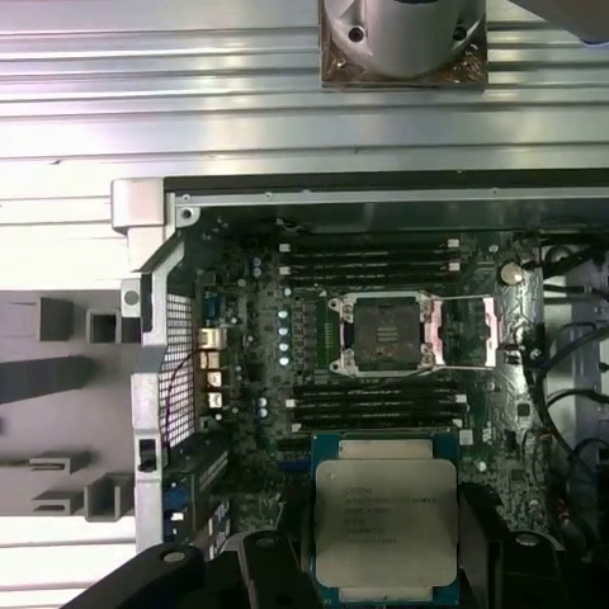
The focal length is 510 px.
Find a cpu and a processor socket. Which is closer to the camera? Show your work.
Cpu: pixel (386, 514), depth ≈ 15.1 cm
Processor socket: pixel (383, 333), depth ≈ 45.2 cm
Comparison: 15.1 < 45.2
Closer: cpu
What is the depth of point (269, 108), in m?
0.480
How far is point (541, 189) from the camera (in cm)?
31.0
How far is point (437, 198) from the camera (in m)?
0.309
